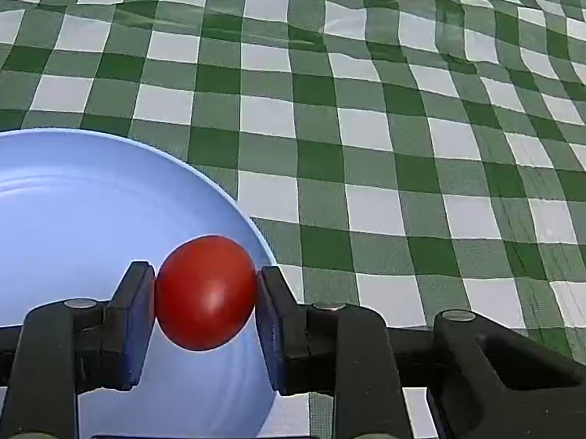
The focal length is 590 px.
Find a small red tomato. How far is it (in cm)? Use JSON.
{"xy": [206, 292], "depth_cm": 12.9}
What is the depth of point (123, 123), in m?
0.322
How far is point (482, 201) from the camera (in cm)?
31.7
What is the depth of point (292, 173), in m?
0.315
